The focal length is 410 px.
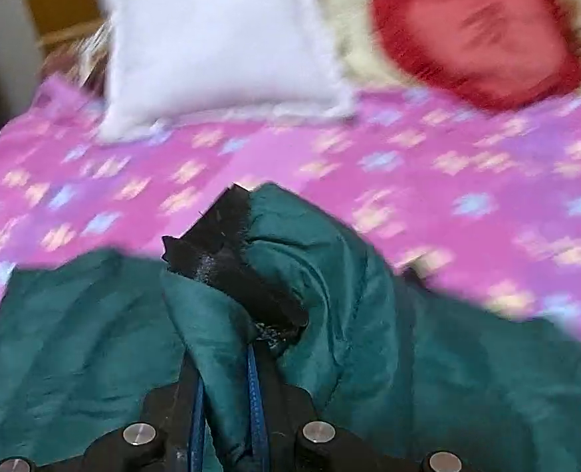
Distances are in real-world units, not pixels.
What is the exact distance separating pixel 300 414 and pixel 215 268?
0.049m

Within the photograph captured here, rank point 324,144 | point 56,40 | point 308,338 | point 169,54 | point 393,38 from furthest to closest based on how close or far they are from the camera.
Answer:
point 56,40 > point 393,38 > point 169,54 > point 324,144 > point 308,338

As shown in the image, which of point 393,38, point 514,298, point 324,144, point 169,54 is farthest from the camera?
point 393,38

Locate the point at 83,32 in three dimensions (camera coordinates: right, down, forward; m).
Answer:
(-0.626, -0.661, 1.064)

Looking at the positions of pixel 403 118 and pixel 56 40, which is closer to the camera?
pixel 403 118

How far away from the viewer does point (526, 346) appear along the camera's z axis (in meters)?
0.238

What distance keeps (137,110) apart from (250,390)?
0.630m

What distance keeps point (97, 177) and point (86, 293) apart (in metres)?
0.313

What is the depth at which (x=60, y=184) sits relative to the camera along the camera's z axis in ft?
1.748

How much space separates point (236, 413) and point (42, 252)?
0.427 metres

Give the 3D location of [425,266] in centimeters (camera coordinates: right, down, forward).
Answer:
(12.1, 2.6, 35.3)

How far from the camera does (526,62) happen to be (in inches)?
25.11

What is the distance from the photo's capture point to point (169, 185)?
495 mm

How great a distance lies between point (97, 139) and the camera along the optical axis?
642mm

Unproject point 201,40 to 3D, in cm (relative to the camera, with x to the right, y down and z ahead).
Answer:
(-13.6, -32.5, 61.4)

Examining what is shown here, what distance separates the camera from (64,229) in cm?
44.3

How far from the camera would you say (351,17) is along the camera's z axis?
749mm

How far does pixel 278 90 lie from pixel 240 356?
588 mm

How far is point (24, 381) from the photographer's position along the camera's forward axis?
0.731 feet

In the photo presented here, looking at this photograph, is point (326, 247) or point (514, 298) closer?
point (326, 247)

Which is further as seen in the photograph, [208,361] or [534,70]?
[534,70]

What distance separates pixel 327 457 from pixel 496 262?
1.108 ft

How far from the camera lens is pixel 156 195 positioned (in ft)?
1.564
